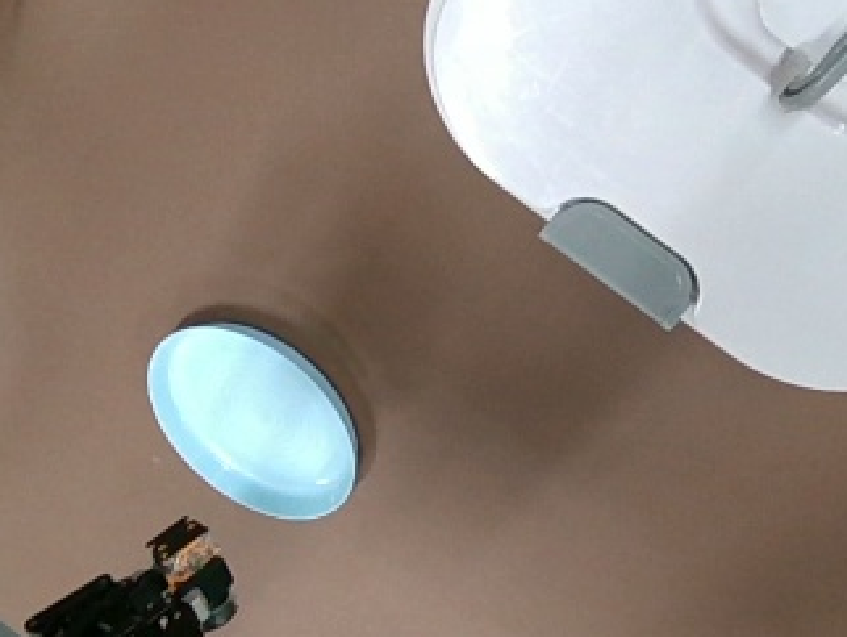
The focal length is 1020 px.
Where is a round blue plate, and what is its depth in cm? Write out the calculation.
Pixel: (259, 422)
Endpoints: (170, 334), (339, 504)
Size in pixels = √((339 - 170)² + (504 - 334)²) = 240 px
Actual size ≈ 17.8 cm
Distance = focal length × actual size / size in pixels = 1020 × 17.8 / 240 = 75.7 cm
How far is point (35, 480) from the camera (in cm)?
91.9
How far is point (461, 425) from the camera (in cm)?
70.2
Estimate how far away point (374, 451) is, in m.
0.747
